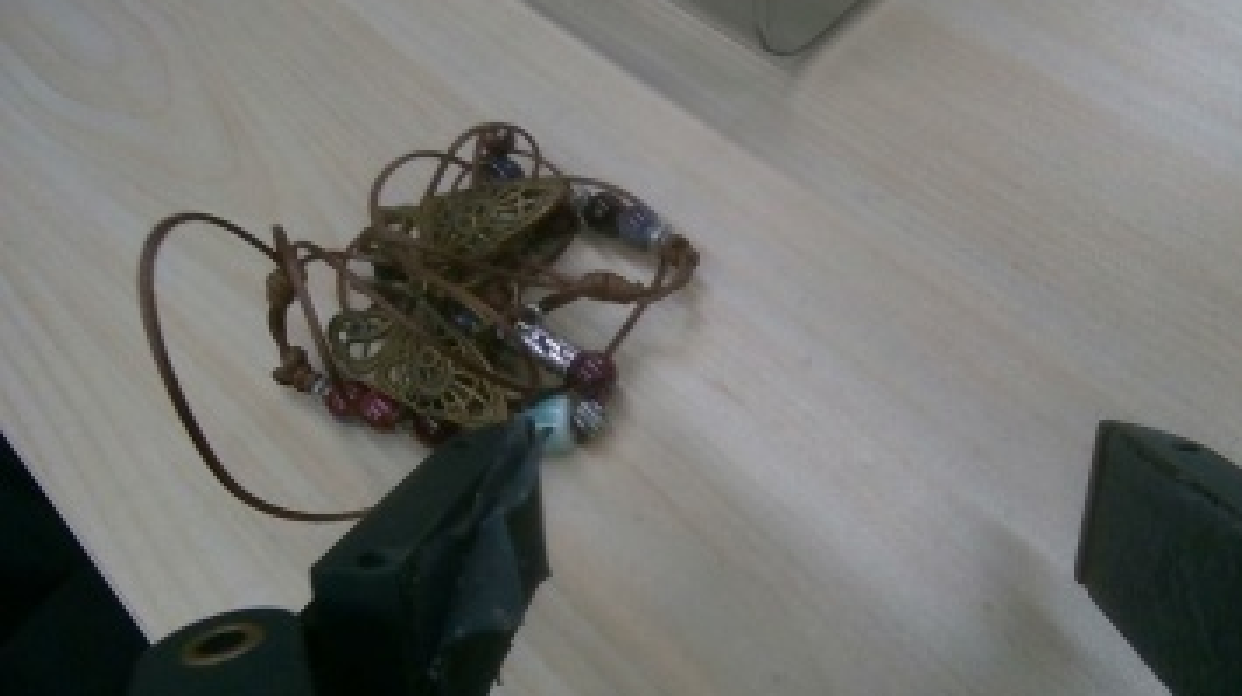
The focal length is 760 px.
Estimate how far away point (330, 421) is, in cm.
13.9
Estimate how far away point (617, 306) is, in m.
0.144
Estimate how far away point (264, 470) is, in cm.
13.6
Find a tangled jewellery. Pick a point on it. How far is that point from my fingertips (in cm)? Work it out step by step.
Where the fingertips would meet: at (800, 453), depth ≈ 11.2 cm
Tangled jewellery: at (446, 358), depth ≈ 12.8 cm
Ahead = object depth - fingertip depth = 12.8 - 11.2 = 1.6 cm
Right of the fingertips ≈ -5.8 cm
Down from the fingertips ≈ -1.5 cm
Distance = √(ahead² + right² + down²) = √(1.6² + (-5.8)² + (-1.5)²) = 6.2 cm
